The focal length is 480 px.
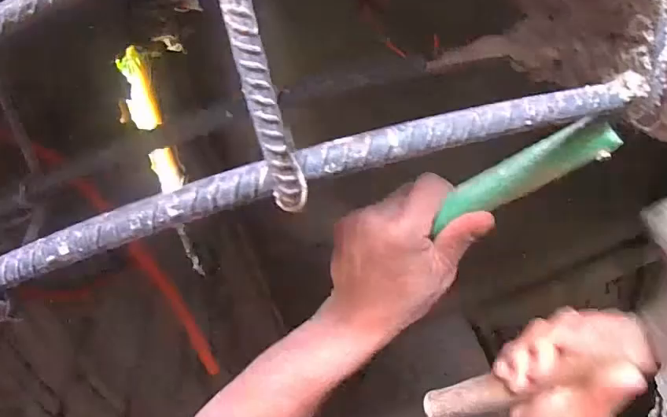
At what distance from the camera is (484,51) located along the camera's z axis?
0.30m

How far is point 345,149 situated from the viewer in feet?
0.70

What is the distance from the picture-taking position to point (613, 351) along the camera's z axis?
0.790 feet

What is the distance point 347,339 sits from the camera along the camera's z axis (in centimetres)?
34.7

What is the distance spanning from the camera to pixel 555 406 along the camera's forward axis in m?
0.27

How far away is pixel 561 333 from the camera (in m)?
0.28

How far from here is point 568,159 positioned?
0.866 feet
